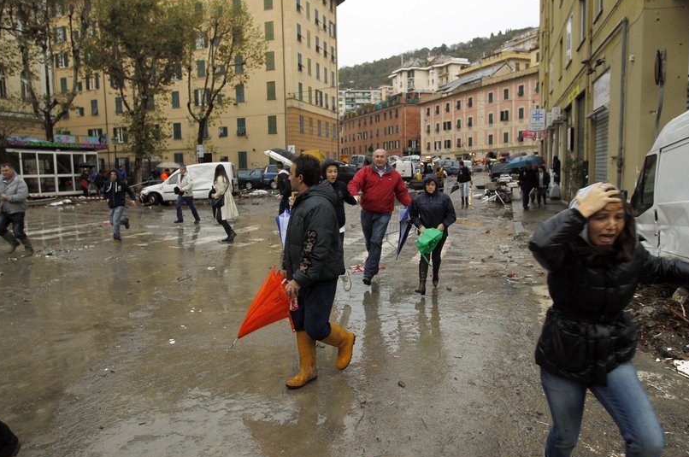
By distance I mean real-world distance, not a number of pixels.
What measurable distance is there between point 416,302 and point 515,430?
3323 mm

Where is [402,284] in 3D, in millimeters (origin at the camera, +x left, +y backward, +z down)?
(-873, -7812, 840)

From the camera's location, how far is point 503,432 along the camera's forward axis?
3.36 metres

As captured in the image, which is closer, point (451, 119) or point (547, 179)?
point (547, 179)

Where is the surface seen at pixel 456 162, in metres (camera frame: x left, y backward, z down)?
(-11.83, -54.58, -6.90)

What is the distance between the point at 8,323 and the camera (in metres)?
6.23

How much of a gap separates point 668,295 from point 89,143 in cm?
3233

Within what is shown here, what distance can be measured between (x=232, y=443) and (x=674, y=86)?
10.5 meters

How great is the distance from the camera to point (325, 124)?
2129 inches

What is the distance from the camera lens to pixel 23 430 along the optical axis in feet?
11.9

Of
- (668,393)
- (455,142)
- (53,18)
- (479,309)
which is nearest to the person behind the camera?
(668,393)

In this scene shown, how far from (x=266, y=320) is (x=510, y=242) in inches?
340

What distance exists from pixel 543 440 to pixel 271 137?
4632 cm

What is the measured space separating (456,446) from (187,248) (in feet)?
31.4

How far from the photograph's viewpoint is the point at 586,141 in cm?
1644

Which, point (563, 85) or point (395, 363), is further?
point (563, 85)

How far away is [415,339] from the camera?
5.24 metres

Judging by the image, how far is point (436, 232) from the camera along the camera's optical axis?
6.97 metres

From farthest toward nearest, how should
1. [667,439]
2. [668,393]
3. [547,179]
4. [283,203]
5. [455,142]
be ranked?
[455,142] > [547,179] > [283,203] > [668,393] > [667,439]

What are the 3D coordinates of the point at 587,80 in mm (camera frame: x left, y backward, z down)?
(-7590, -16127, -4609)

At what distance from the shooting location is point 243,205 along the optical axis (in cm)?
2382

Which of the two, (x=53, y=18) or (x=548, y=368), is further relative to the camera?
(x=53, y=18)

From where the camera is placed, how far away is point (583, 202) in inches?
90.1
